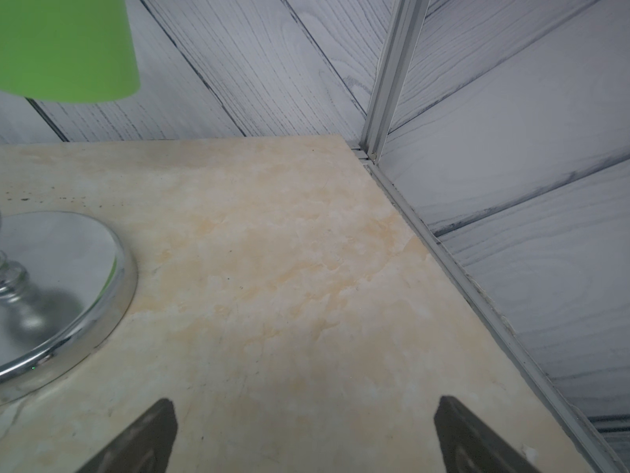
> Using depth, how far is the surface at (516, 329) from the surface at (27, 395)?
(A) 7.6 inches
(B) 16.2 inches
B
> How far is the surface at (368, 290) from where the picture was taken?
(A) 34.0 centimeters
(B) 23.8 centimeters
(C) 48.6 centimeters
B
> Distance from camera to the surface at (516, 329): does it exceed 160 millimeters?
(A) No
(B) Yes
B
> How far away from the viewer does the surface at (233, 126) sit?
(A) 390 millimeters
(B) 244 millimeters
A
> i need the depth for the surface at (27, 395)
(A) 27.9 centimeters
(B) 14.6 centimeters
B
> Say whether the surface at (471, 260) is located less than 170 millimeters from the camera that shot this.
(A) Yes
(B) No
B
